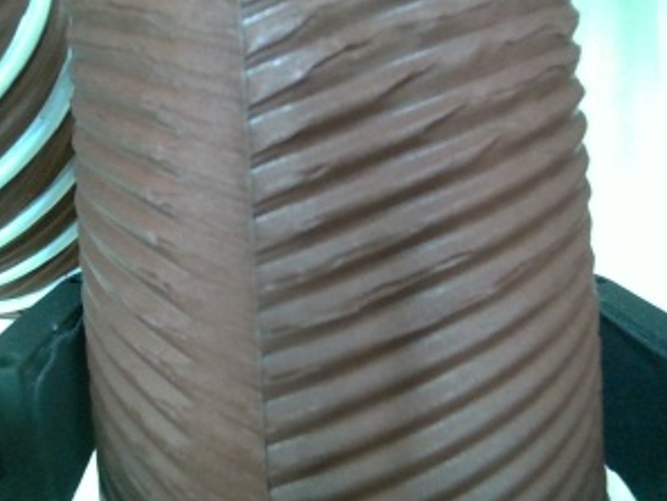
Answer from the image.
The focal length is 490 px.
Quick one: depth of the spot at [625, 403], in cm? about 7.4 centimetres
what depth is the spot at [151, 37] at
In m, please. about 0.051 metres
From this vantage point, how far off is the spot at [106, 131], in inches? about 2.3 inches
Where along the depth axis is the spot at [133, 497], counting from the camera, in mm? about 61 millimetres
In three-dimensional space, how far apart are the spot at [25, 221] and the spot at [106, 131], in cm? about 6.2 centimetres
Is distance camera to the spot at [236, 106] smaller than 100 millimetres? yes
